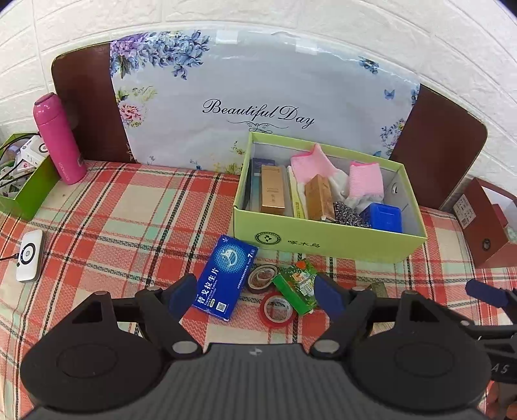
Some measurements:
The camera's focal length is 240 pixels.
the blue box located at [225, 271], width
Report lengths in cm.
That'd be about 5.6 cm.

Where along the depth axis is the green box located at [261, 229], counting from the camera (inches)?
Estimated at 12.1 in.

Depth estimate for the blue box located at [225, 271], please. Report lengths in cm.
30.5 cm or so.

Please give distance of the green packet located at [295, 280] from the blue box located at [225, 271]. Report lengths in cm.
My estimate is 9.0 cm.

